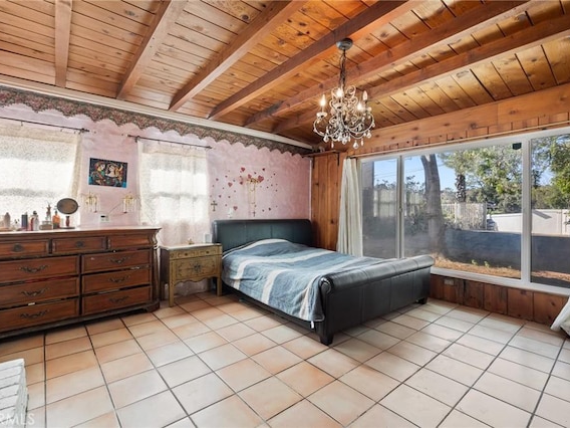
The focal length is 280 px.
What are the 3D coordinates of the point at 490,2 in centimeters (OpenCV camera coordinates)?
(136, -140, 188)

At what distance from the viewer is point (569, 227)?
3002 millimetres

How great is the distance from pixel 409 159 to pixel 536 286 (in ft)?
7.13

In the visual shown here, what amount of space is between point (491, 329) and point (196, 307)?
326 cm

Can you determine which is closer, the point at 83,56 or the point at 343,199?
the point at 83,56

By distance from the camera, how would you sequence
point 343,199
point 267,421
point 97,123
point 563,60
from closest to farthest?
point 267,421 < point 563,60 < point 97,123 < point 343,199

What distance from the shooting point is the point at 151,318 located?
3.11 meters

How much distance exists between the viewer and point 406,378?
2069mm

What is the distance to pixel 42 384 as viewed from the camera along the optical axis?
1950 mm

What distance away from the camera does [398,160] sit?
14.3 feet

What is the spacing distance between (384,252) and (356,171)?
1.40 metres

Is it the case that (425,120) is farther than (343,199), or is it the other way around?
(343,199)

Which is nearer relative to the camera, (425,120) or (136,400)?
(136,400)

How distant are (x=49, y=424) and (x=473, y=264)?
4338 mm

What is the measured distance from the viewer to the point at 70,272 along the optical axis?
9.12 ft

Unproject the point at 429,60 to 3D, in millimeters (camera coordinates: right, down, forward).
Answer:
(1341, -1425, 2644)

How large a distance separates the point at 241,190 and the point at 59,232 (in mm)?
2432

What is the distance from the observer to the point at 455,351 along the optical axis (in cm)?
247

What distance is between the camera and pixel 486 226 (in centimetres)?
357

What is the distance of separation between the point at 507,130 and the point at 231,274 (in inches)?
147

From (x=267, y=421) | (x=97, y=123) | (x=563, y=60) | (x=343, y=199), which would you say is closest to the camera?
(x=267, y=421)

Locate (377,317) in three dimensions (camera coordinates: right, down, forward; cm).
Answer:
(104, 117, 319)

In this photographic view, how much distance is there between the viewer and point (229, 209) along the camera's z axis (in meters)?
4.44
